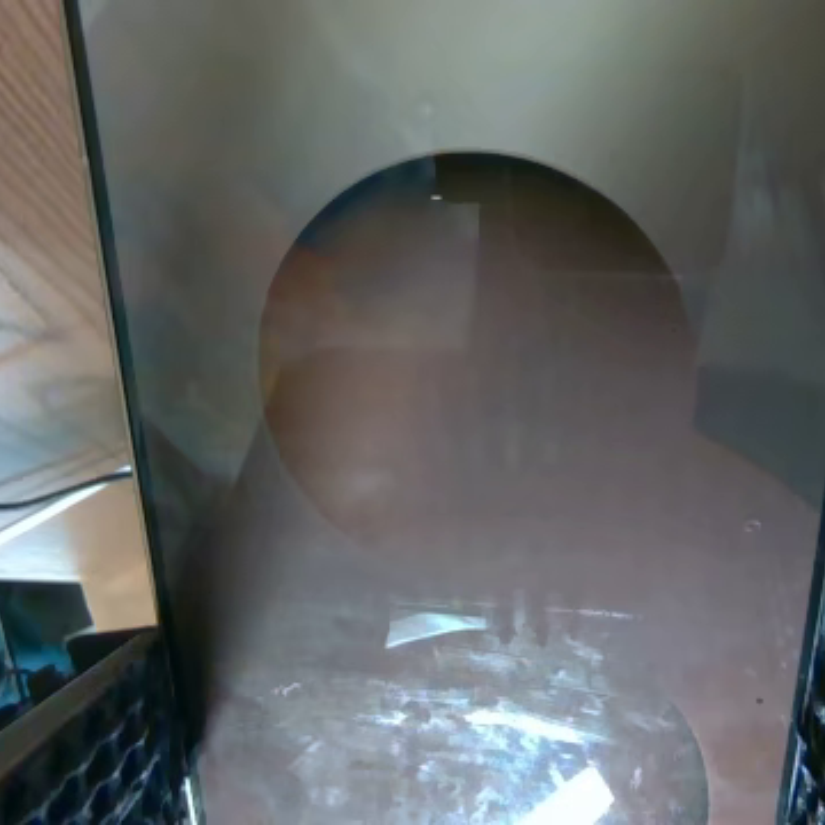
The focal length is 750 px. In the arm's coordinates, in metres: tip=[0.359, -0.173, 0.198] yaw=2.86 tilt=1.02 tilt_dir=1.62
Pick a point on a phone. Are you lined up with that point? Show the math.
Phone: pixel (489, 459)
Going straight down, the gripper lands at: (497, 676)
Gap right in the image ≈ 0.011 m
Gap up in the image ≈ 0.019 m
Image right, in the arm's axes = (cos(yaw), sin(yaw)) = (cos(2.86), sin(2.86)) = (-0.961, 0.278)
Image up, in the arm's axes = (-sin(yaw), cos(yaw)) = (-0.278, -0.961)
Move = gap right × image right + gap up × image up = 0.011 × (-0.961, 0.278) + 0.019 × (-0.278, -0.961) = (-0.016, -0.015) m
New position = tip + move = (0.359, -0.173) + (-0.016, -0.015) = (0.343, -0.188) m
Length of the move = √((-0.016)² + (-0.015)²) = 0.022 m
Lined up (within 0.02 m)? 0.022 ≥ 0.02, so no
